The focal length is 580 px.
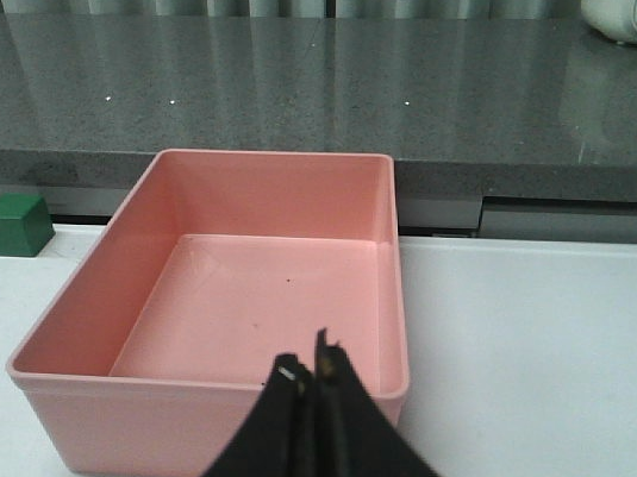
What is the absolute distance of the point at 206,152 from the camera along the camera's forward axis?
0.593m

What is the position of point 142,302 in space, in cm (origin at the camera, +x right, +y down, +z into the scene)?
(-16.4, 6.0, 54.2)

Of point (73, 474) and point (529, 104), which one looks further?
point (529, 104)

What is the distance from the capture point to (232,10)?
1.162m

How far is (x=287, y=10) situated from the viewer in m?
1.159

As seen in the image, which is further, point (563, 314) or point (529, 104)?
point (529, 104)

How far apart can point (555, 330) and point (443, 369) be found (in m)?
0.117

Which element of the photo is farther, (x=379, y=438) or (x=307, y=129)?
(x=307, y=129)

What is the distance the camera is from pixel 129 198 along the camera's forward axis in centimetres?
51.7

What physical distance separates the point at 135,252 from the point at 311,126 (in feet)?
0.860

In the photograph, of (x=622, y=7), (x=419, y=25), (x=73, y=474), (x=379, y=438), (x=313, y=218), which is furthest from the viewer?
(x=419, y=25)

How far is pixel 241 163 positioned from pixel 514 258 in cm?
30.0

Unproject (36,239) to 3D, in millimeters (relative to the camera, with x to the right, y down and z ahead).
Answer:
(-301, 1, 620)

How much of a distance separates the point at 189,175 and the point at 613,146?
0.447m

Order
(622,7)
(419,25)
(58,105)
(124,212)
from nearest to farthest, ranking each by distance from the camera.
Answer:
(124,212) → (58,105) → (622,7) → (419,25)

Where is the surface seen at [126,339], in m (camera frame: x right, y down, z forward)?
(-0.167, 0.088, 0.508)

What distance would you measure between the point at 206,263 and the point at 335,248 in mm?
137

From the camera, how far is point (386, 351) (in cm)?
44.5

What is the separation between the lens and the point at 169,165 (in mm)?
602

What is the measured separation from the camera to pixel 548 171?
601mm

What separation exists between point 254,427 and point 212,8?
1170mm

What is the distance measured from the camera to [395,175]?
2.036 ft

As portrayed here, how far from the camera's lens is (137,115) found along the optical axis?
27.62 inches
